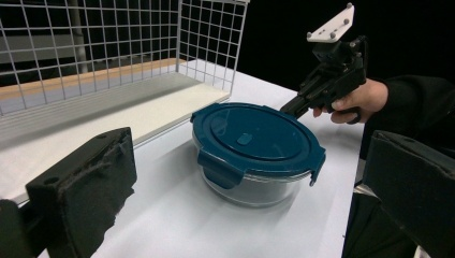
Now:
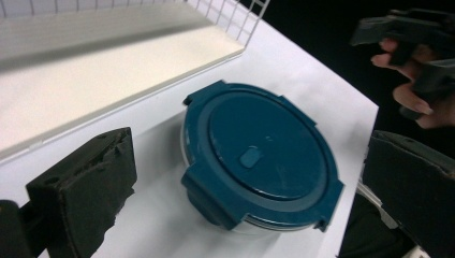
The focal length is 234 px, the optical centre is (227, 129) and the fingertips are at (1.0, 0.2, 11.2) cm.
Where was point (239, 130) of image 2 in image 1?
[233, 127]
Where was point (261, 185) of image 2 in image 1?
[256, 153]
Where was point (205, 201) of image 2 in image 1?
[215, 168]
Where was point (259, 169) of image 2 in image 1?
[252, 145]
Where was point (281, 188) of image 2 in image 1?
[273, 153]
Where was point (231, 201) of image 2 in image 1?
[234, 162]
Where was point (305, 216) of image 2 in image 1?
[296, 167]
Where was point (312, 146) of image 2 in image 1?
[294, 129]
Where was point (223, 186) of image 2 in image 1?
[226, 156]
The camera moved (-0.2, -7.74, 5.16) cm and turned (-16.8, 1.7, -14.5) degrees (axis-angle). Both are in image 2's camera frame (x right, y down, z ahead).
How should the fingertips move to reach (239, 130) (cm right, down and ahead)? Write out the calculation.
Same point in image 1: (233, 127)
Lens distortion: small
Corrected for the turn = (233, 127) rotated by (16.8, -1.7, 14.5) degrees = (235, 58)
Disparity in y = 58 - 130 = -72 px
Pixels from centre = 58 - 129 = -71 px
Depth = (focal length * move down - pixels from centre * move ahead) / disparity = (234 * (-7.74) - (-71) * 5.16) / (-72) = (-1811.16 - (-366.36)) / (-72) = -1444.8 / (-72) = 20.1 cm
Right of the camera = (x - centre x) * depth / focal length = (239 - 227) * 20.1 / 234 = 1.0 cm
Down from the camera = (y - centre y) * depth / focal length = (130 - 129) * 20.1 / 234 = 0.1 cm
From the fingertips = (right, down, depth) - fingertips = (1.0, 0.1, 20.1) - (1.0, 0.2, 11.2) = (0.0, -0.1, 8.9) cm
Would the fingertips close on that exact spot? no
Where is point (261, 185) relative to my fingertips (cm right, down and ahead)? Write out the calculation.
Same point in image 1: (256, 153)
Lens distortion: small
Corrected for the turn = (256, 153) rotated by (16.8, -1.7, 14.5) degrees = (251, 90)
Disparity in y = 90 - 185 = -95 px
Pixels from centre = 90 - 129 = -39 px
Depth = (focal length * move down - pixels from centre * move ahead) / disparity = (234 * (-7.74) - (-39) * 5.16) / (-95) = (-1811.16 - (-201.24)) / (-95) = -1609.92 / (-95) = 16.9 cm
Right of the camera = (x - centre x) * depth / focal length = (261 - 227) * 16.9 / 234 = 2.5 cm
Down from the camera = (y - centre y) * depth / focal length = (185 - 129) * 16.9 / 234 = 4.0 cm
From the fingertips = (right, down, depth) - fingertips = (2.5, 4.0, 16.9) - (1.0, 0.2, 11.2) = (1.5, 3.8, 5.7) cm
Would the fingertips close on that exact spot? no
